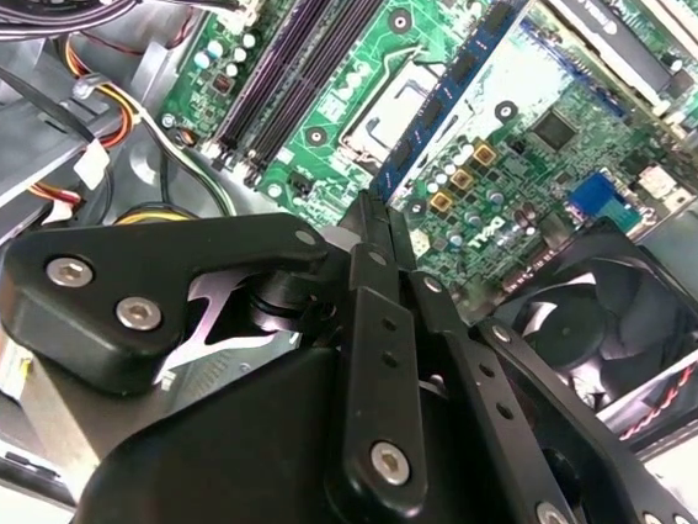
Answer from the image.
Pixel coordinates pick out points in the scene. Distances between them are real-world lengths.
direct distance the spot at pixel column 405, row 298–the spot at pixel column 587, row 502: 5.6 cm
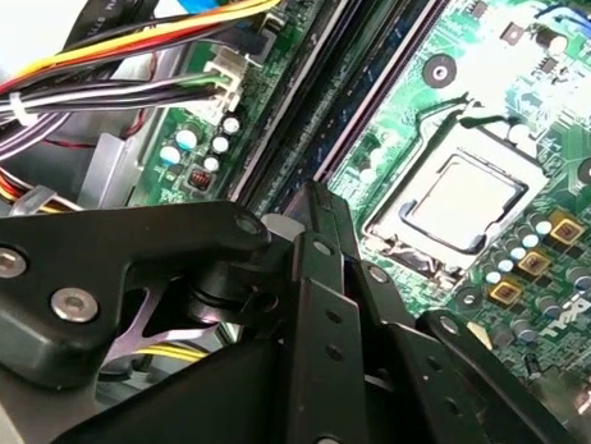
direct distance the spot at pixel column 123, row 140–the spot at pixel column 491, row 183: 15.0 cm
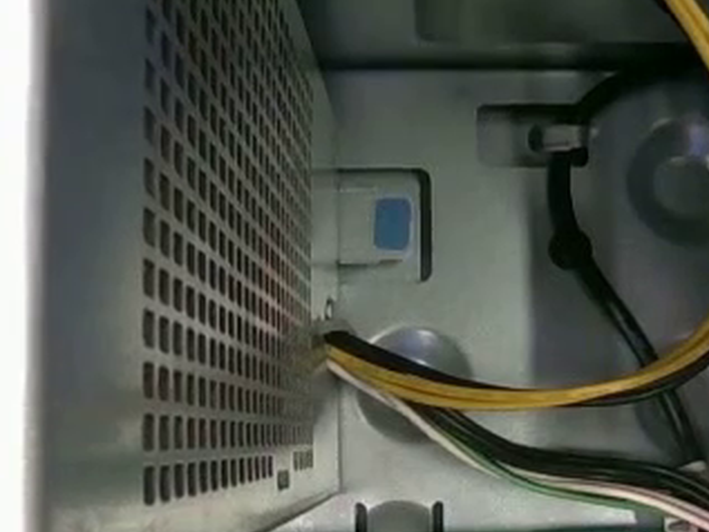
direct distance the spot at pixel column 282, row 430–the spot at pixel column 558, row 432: 8.5 cm
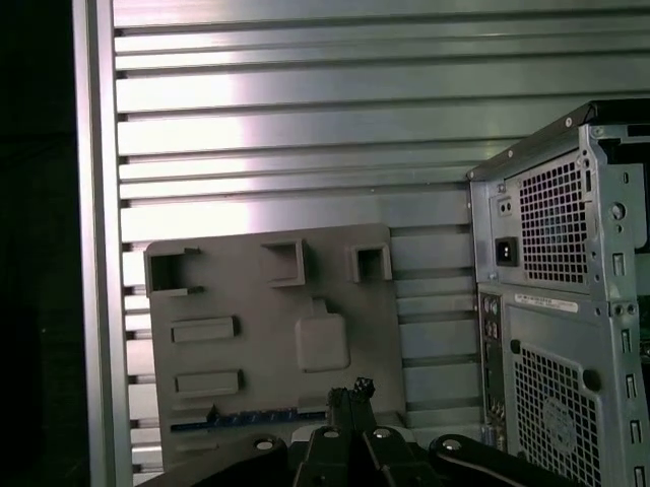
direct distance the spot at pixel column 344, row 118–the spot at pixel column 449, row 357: 24.0 cm
